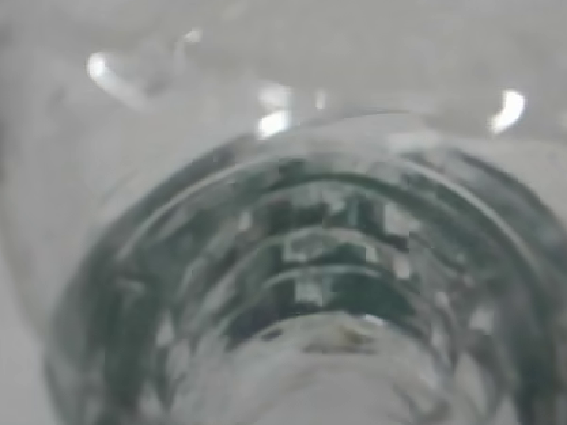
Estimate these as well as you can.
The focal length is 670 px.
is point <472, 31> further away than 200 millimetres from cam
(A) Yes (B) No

(A) Yes

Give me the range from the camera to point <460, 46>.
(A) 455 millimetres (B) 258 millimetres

(A) 455 millimetres

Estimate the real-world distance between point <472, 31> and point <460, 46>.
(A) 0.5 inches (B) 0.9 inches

(A) 0.5 inches

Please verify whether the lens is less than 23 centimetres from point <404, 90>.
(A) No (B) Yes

(A) No

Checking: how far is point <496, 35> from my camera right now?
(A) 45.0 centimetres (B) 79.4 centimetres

(A) 45.0 centimetres

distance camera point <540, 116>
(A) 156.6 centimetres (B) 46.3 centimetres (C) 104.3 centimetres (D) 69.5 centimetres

(B) 46.3 centimetres

